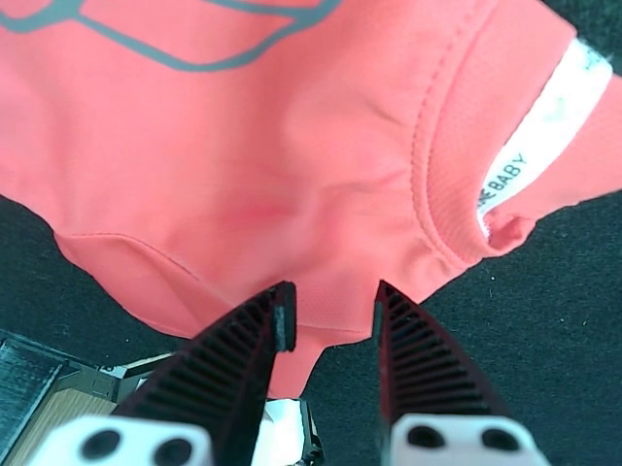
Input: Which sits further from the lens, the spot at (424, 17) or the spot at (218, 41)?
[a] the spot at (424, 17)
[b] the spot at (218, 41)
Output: [b] the spot at (218, 41)
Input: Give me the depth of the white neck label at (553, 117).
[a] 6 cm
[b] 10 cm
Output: [b] 10 cm
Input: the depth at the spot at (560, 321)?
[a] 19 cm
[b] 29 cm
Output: [a] 19 cm
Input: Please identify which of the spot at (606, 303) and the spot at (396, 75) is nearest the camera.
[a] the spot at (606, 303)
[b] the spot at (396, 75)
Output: [b] the spot at (396, 75)
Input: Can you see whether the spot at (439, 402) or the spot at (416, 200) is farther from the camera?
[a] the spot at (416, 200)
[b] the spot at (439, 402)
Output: [a] the spot at (416, 200)
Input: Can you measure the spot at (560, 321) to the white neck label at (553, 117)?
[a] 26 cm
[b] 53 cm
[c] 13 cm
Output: [c] 13 cm
